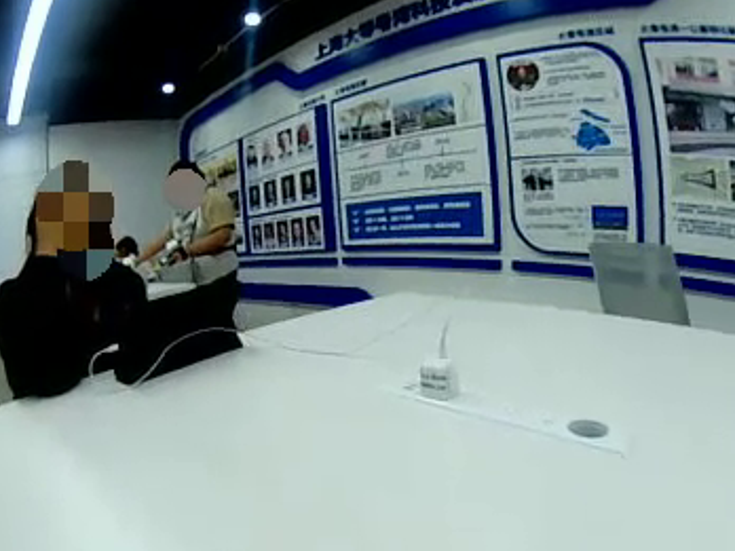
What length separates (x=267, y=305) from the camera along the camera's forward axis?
390.1 cm

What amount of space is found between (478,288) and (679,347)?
5.970ft

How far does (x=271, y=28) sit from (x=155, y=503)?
151.55 inches

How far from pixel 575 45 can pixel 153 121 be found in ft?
13.988

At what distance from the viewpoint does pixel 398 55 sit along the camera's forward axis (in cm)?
253.1

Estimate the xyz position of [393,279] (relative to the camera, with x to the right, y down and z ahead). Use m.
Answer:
(0.169, 0.025, 2.853)

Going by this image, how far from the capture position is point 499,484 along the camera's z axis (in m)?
0.293

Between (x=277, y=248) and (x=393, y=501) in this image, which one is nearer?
(x=393, y=501)

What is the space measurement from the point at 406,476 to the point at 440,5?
267.5 cm

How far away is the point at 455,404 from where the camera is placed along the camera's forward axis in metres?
0.453

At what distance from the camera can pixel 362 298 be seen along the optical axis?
3079 mm

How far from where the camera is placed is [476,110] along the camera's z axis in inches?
88.77

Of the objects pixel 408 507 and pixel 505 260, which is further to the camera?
pixel 505 260

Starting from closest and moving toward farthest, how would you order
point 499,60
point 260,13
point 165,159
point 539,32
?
point 539,32 → point 499,60 → point 260,13 → point 165,159

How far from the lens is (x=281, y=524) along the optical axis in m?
0.259

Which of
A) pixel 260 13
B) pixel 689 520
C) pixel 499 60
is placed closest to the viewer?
pixel 689 520

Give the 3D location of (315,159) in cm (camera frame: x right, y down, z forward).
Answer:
(-36.6, -85.6, 315.3)

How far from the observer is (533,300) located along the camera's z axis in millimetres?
2210

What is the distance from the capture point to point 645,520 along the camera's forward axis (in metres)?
0.222

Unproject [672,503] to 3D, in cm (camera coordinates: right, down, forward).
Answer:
(22.4, 15.0, 23.3)

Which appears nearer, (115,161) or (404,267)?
(404,267)

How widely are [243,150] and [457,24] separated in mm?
2214

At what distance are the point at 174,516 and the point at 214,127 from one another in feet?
14.319
